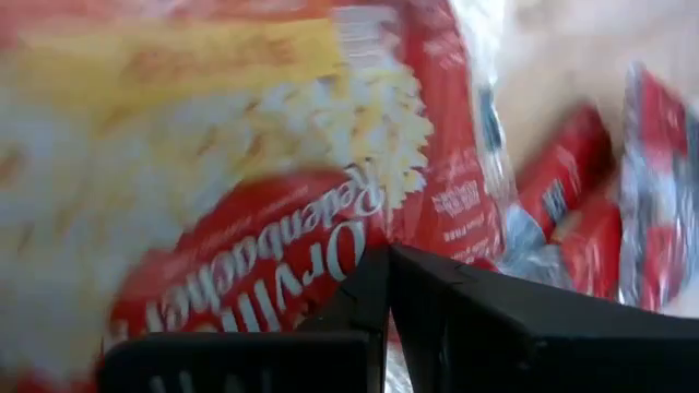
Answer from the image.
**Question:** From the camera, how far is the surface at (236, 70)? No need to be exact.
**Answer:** 3 in

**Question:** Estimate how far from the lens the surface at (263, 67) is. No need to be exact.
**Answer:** 4 in

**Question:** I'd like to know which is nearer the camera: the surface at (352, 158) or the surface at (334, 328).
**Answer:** the surface at (334, 328)

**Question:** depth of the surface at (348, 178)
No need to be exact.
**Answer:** 4 in

